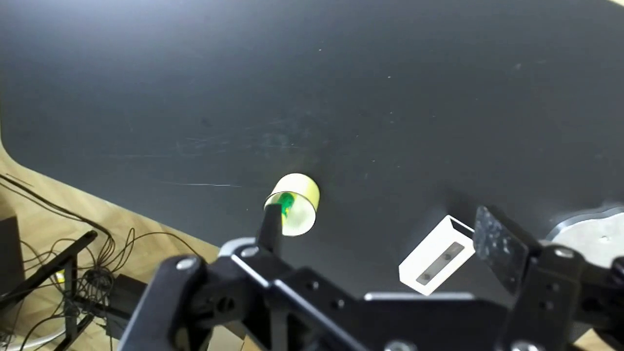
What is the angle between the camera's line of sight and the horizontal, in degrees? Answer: 62
